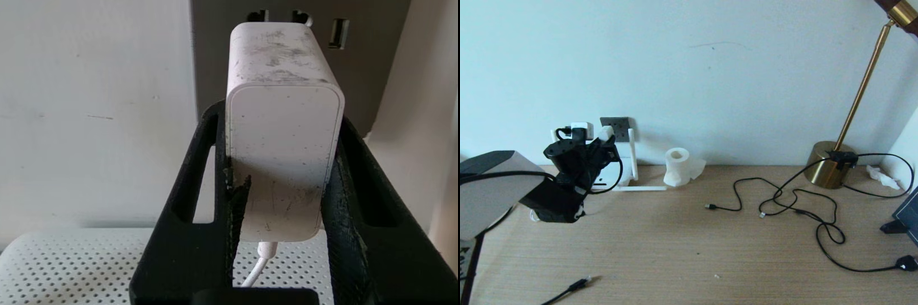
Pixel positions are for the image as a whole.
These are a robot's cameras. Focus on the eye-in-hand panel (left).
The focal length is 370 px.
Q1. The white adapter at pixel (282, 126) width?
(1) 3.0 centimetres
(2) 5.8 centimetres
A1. (1)

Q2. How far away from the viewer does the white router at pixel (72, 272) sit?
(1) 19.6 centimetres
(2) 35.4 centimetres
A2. (1)

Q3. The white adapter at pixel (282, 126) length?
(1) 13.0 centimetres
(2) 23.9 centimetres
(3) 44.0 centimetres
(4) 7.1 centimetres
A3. (4)

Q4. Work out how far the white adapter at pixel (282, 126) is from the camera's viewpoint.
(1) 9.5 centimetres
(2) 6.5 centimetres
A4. (1)

